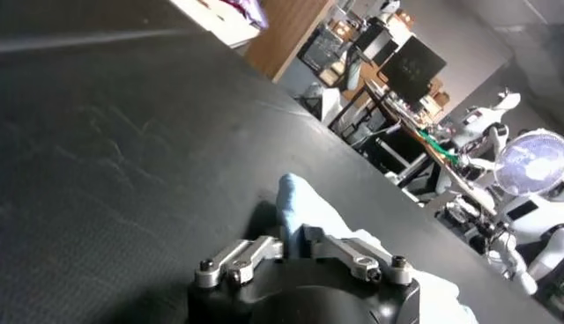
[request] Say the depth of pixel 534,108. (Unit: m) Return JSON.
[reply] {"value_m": 5.848}
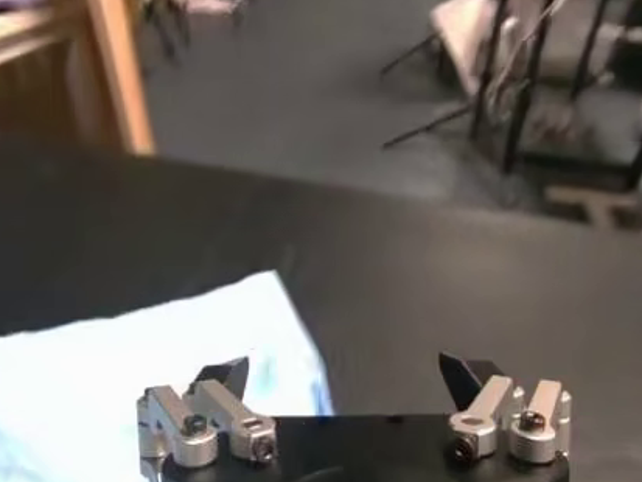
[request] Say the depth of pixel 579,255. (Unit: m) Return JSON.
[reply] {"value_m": 0.343}
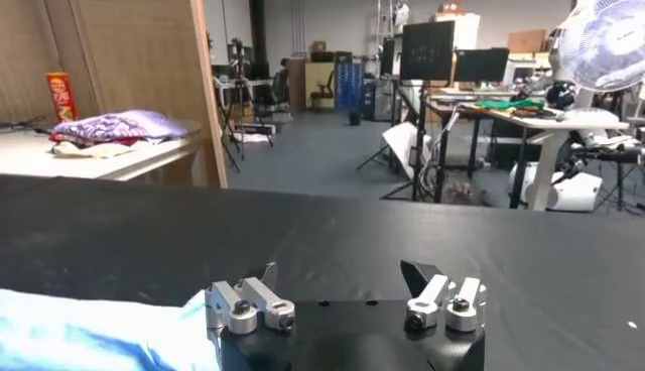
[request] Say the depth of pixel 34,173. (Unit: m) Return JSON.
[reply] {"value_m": 0.746}
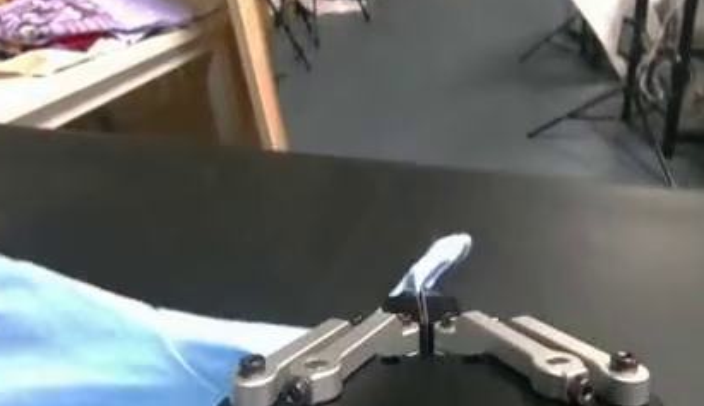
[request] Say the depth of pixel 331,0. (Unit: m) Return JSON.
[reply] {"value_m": 4.717}
